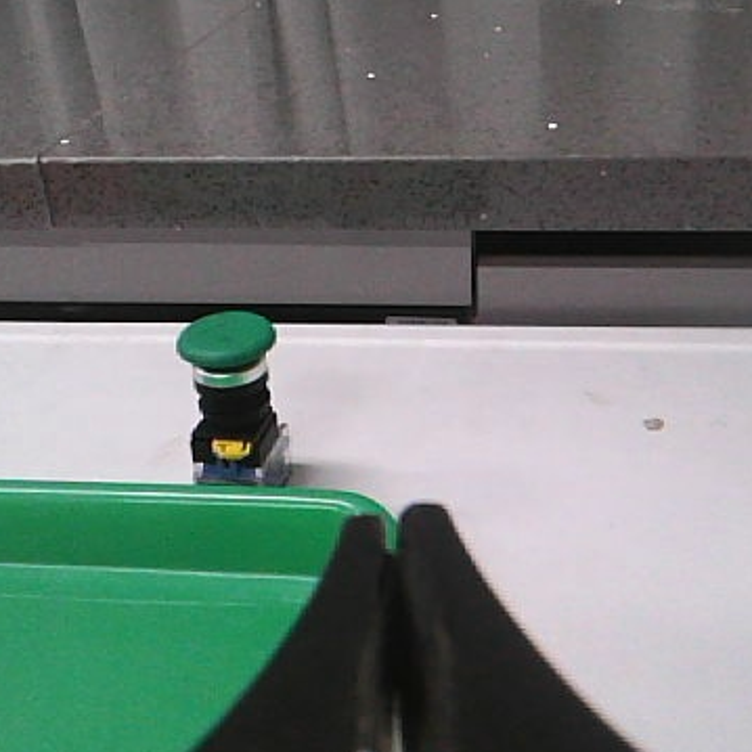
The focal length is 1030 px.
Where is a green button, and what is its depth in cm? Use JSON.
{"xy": [231, 340], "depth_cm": 39.4}
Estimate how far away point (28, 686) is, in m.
0.342
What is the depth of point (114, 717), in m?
0.329
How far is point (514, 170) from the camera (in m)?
0.509
